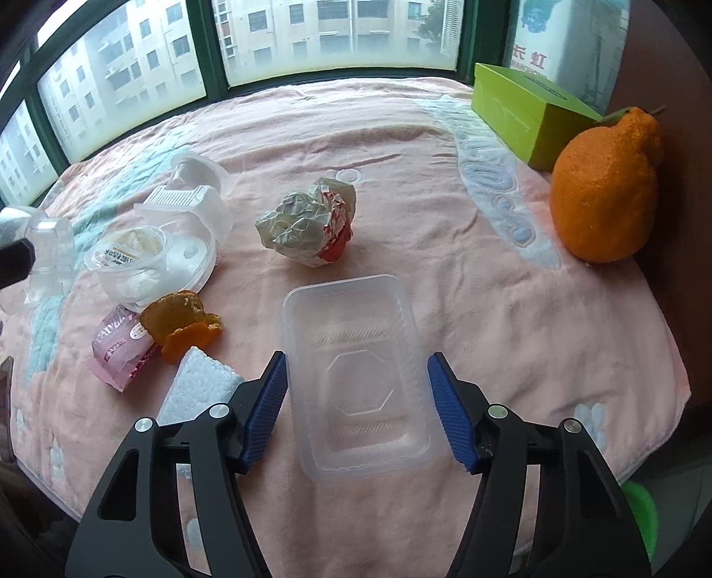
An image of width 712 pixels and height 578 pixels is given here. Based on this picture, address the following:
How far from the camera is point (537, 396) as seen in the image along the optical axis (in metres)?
0.126

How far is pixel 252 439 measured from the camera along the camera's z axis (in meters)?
0.069

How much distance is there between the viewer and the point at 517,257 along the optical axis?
7.25 inches

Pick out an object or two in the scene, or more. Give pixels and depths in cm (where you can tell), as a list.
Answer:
- crumpled paper ball [306,222]: 14.6 cm
- pink wrapper [120,351]
- green basket [641,520]
- clear rectangular plastic tray [356,377]
- green box [525,110]: 22.5 cm
- white foam block [195,383]: 11.1 cm

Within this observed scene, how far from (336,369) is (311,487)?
0.217 ft

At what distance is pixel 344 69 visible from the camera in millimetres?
489

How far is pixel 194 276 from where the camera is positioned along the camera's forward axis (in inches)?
6.64

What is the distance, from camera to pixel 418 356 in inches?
5.74

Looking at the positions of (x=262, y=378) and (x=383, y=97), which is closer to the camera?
(x=262, y=378)

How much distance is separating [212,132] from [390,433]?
0.463 meters

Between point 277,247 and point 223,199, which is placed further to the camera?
point 223,199

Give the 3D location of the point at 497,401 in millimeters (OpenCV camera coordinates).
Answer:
(77, 63, 127)

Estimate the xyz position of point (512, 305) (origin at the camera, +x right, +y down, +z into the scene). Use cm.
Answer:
(10.2, 1.2, 16.1)

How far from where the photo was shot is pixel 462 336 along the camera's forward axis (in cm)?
15.1

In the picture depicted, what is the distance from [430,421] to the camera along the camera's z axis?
126mm

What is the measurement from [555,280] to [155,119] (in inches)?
32.85

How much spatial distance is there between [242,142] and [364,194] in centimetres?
21.2

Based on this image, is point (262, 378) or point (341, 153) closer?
point (262, 378)
